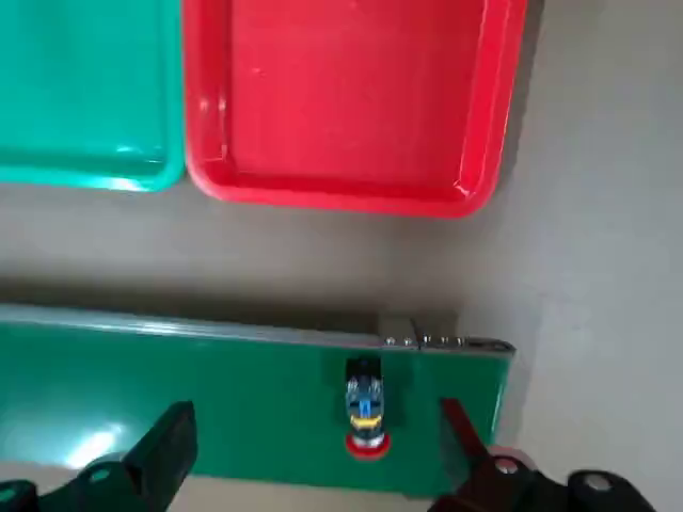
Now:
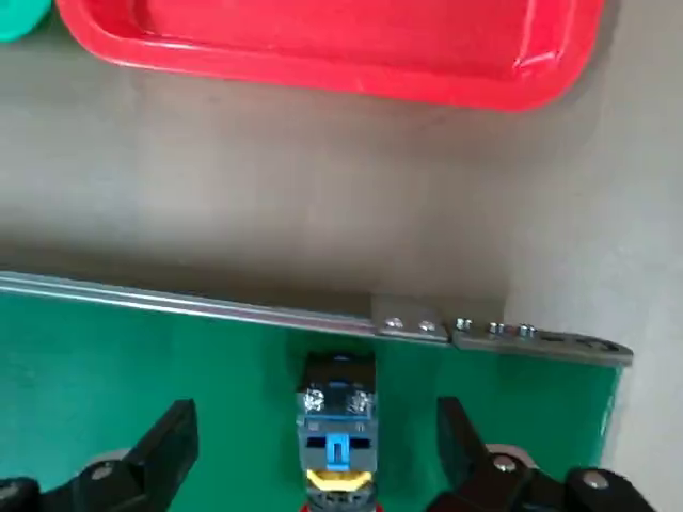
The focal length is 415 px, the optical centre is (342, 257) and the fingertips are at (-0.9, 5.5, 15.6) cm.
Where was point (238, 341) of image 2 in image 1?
[307, 355]
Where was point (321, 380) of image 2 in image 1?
[355, 374]
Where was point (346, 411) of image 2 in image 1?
[368, 390]
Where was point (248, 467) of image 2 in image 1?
[317, 417]
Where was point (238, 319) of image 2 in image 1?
[304, 343]
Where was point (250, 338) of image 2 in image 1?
[314, 353]
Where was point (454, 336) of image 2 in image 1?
[421, 347]
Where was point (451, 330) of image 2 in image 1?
[421, 342]
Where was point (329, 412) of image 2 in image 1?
[360, 391]
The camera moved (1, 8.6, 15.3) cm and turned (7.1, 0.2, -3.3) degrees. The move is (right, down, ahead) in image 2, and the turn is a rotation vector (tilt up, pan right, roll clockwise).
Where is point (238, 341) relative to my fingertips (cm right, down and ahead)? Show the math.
Same point in image 1: (307, 355)
Lens distortion: small
Without the rotation = (307, 355) rotated by (-7.1, -0.2, 3.3) degrees = (297, 409)
Shift in y = 409 - 341 = 68 px
Pixels from centre = 409 - 257 = 152 px
Depth = (focal length * move down - pixels from centre * move ahead) / shift = (415 * 8.6 - 152 * 15.3) / 68 = (3569 - 2325.6) / 68 = 1243.4 / 68 = 18.3 cm
Right of the camera = (x - centre x) * depth / focal length = (238 - 342) * 18.3 / 415 = -4.6 cm
Down from the camera = (y - centre y) * depth / focal length = (341 - 257) * 18.3 / 415 = 3.7 cm
From the fingertips = (right, down, depth) - fingertips = (-4.6, 3.7, 18.3) - (-0.9, 5.5, 15.6) = (-3.7, -1.8, 2.7) cm
Between the fingers? no
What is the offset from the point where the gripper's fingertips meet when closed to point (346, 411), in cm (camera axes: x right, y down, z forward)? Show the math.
Same point in image 1: (368, 390)
Lens distortion: small
Without the rotation = (368, 390) rotated by (-7.1, -0.2, 3.3) degrees = (358, 451)
Shift in y = 451 - 411 = 40 px
Pixels from centre = 451 - 257 = 194 px
Depth = (focal length * move down - pixels from centre * move ahead) / shift = (415 * 8.6 - 194 * 15.3) / 40 = (3569 - 2968.2) / 40 = 600.8 / 40 = 15.0 cm
Right of the camera = (x - centre x) * depth / focal length = (346 - 342) * 15.0 / 415 = 0.1 cm
Down from the camera = (y - centre y) * depth / focal length = (411 - 257) * 15.0 / 415 = 5.6 cm
From the fingertips = (right, down, depth) - fingertips = (0.1, 5.6, 15.0) - (-0.9, 5.5, 15.6) = (1.0, 0.1, -0.6) cm
Between the fingers? yes
